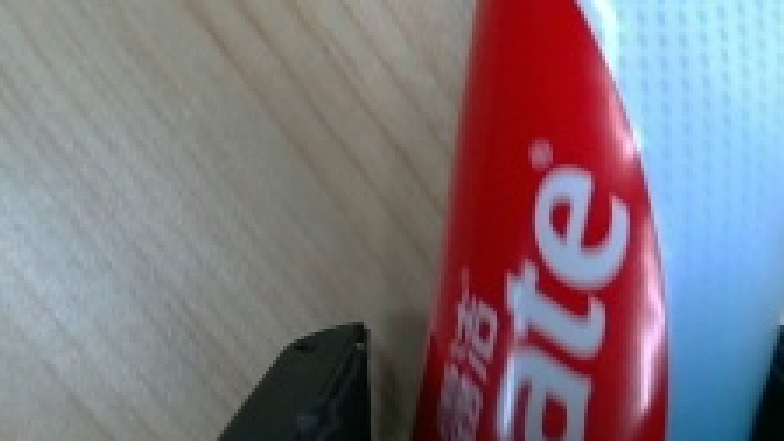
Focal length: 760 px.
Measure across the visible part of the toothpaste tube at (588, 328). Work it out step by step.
Actual span: about 3.1 cm
Opposite edges: (436, 305), (768, 357)
Span in the image = sqrt((768 - 436)^2 + (357 - 305)^2) = 336 px
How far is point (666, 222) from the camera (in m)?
0.063
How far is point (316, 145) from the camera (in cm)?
10.4
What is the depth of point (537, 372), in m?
0.065
